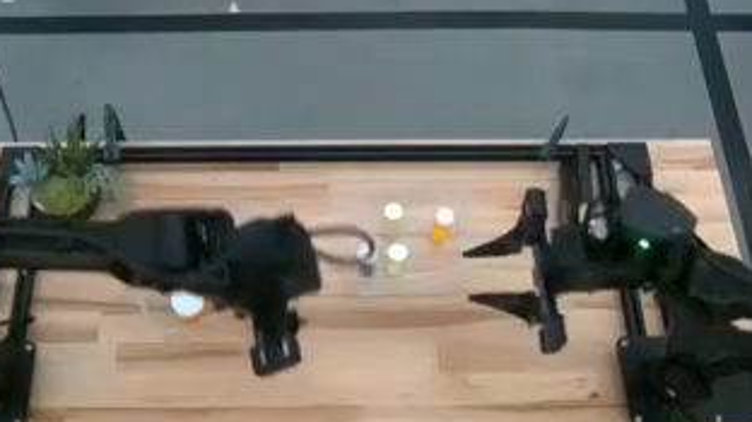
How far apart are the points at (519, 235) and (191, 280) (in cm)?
37.3
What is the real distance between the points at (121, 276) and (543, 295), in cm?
45.2
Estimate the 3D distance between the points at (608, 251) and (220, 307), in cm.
42.4
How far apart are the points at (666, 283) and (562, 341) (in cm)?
12.0
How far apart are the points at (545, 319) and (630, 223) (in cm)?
13.1
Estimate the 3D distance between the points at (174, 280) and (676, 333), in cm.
61.0
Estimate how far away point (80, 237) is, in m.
0.691
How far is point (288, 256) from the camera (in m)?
0.730
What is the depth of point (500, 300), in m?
0.850
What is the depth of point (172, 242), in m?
0.707
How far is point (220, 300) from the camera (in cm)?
79.2
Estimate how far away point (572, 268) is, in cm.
78.1
